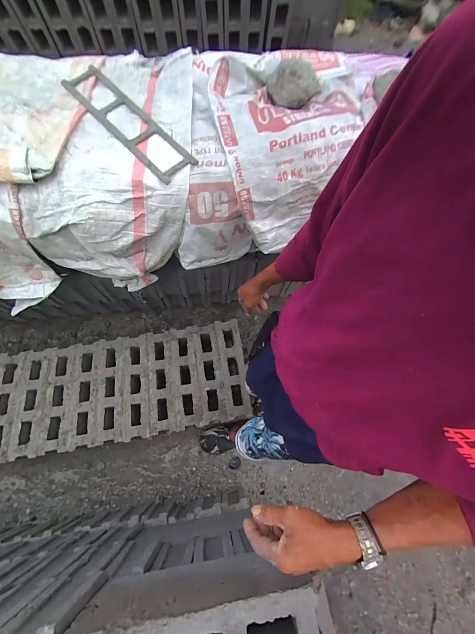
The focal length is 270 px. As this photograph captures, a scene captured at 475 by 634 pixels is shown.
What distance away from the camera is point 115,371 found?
1.07 m

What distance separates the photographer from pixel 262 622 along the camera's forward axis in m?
0.41

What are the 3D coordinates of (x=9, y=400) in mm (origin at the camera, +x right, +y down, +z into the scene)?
(-879, 321, 1025)

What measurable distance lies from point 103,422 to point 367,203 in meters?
1.10

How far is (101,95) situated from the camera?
0.62m

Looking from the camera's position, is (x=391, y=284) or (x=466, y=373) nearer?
(x=466, y=373)

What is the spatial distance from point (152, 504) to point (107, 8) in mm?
2059

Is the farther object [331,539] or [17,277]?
[17,277]

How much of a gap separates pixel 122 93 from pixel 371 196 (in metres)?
0.67

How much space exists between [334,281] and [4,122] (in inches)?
26.77

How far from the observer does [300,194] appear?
0.64 meters

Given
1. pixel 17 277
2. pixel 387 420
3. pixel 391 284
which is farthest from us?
pixel 17 277

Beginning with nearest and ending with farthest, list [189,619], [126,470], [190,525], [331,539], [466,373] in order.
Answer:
1. [466,373]
2. [331,539]
3. [189,619]
4. [190,525]
5. [126,470]

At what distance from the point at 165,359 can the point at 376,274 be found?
0.99 metres

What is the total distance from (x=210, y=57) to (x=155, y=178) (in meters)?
0.35

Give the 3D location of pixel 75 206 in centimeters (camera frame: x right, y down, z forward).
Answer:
(-33.5, -22.8, 54.9)

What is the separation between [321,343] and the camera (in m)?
0.34

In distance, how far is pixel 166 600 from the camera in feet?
1.50

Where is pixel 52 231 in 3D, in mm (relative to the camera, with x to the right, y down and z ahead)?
(-405, -188, 581)

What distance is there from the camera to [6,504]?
1.12m

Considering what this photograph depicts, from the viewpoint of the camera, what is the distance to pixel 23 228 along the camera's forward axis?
0.57 m

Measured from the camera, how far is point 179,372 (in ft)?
3.55
